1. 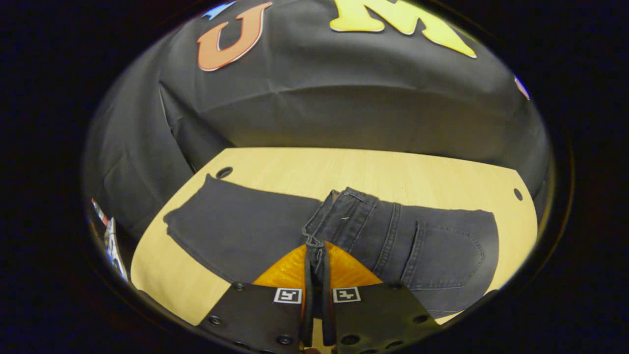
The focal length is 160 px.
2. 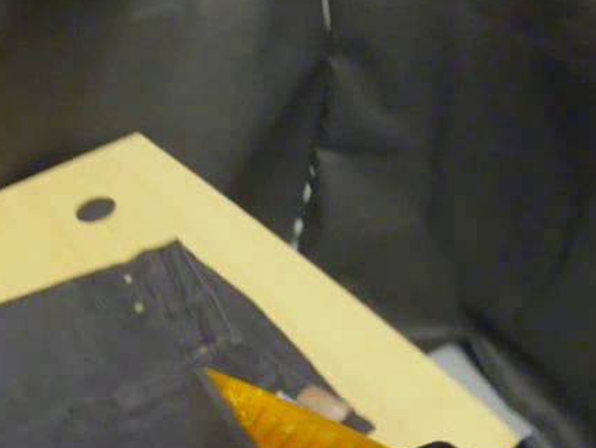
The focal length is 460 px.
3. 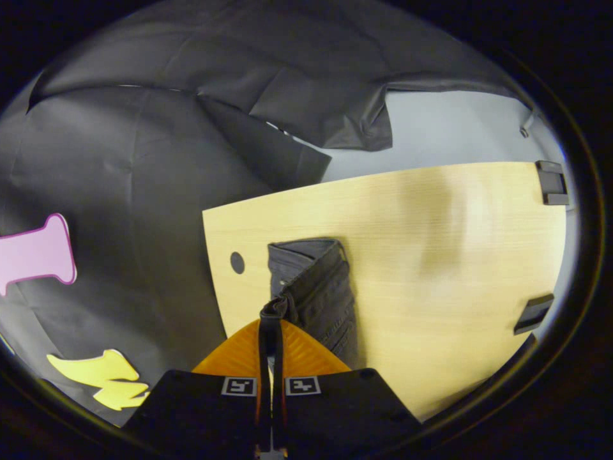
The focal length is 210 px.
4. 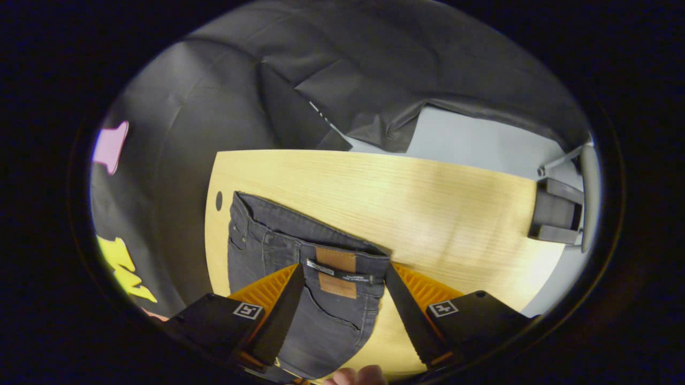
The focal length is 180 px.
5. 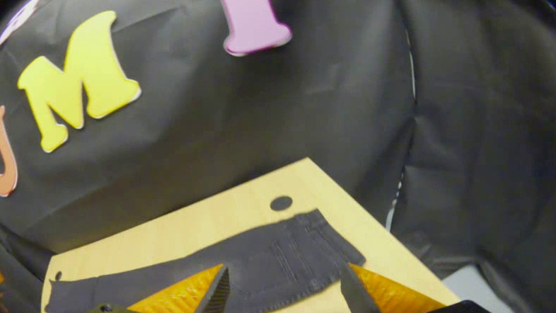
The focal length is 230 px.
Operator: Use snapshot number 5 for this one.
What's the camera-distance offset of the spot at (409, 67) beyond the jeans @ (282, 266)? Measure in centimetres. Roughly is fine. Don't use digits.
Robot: Thirty-three centimetres
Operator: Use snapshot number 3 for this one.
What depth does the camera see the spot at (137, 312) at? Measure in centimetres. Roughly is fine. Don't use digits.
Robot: Thirty-five centimetres
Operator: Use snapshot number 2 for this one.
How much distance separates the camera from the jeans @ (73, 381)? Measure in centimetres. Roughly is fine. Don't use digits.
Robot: Thirty-one centimetres
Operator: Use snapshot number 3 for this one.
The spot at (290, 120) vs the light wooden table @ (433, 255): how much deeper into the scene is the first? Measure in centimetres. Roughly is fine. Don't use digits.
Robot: Sixty centimetres
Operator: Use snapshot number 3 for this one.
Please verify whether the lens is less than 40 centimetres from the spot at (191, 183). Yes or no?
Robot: No
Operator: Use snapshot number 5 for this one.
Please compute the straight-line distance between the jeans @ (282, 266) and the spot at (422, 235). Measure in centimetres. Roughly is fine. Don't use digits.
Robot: One hundred one centimetres
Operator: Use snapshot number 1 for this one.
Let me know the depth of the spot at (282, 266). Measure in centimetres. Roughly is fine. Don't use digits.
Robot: Nine centimetres
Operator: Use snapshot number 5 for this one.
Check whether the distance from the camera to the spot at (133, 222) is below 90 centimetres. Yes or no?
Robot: Yes
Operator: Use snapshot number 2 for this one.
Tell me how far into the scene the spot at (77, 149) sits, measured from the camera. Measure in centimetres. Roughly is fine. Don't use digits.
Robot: Sixty-four centimetres
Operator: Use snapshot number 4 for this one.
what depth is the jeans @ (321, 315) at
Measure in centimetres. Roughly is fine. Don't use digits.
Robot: Sixteen centimetres
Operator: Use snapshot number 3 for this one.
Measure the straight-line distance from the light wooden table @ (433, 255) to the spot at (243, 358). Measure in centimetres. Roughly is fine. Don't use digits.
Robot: Twenty-four centimetres
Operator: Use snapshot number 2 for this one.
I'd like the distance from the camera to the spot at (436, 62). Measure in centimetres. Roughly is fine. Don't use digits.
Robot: Eighty centimetres
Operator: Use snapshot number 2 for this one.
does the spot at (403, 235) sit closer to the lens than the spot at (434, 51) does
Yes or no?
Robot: No
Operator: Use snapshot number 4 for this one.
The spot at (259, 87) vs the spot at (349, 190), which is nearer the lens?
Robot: The spot at (349, 190)
